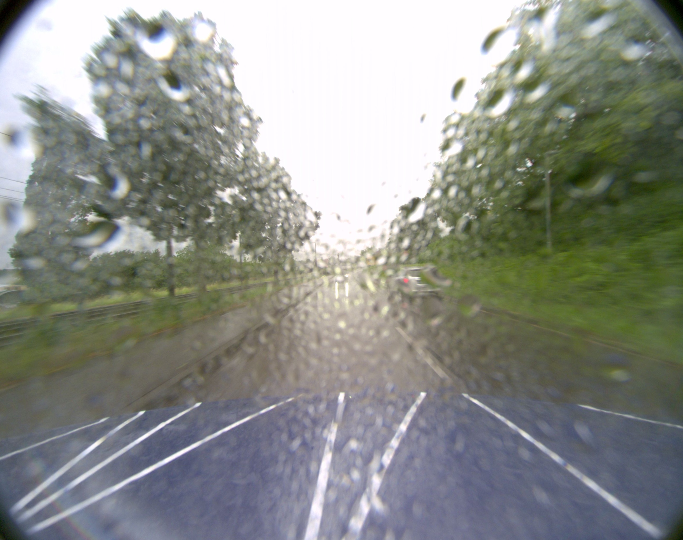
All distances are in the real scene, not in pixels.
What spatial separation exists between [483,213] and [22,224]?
260 ft

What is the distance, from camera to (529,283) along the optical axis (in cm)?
864

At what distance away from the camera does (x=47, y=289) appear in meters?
41.4

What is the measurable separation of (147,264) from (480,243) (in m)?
56.4

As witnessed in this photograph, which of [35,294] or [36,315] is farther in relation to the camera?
[35,294]

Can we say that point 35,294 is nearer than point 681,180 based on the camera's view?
No

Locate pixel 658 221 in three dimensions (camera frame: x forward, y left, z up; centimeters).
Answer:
(945, -1244, 200)

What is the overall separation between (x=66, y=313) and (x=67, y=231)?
55.0 meters

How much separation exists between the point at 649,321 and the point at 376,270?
39.2 m

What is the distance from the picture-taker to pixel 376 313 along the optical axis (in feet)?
28.1

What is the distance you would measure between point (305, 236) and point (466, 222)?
43.5 ft

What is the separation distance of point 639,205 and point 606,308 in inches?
338

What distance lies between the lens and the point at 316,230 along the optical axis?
20.1 meters

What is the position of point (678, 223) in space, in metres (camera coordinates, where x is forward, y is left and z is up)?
(8.86, -12.39, 1.81)

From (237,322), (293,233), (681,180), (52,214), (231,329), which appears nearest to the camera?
(231,329)

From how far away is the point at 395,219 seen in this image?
147 feet

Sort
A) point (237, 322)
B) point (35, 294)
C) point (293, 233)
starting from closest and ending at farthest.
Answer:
1. point (237, 322)
2. point (293, 233)
3. point (35, 294)

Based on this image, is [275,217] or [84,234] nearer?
[275,217]

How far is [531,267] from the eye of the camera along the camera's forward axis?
10060 millimetres

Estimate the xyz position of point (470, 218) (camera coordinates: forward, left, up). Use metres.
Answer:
(19.70, -10.49, 4.44)

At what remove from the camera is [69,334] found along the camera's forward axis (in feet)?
14.6

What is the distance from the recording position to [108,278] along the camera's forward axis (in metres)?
43.6

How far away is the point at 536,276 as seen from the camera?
29.9ft
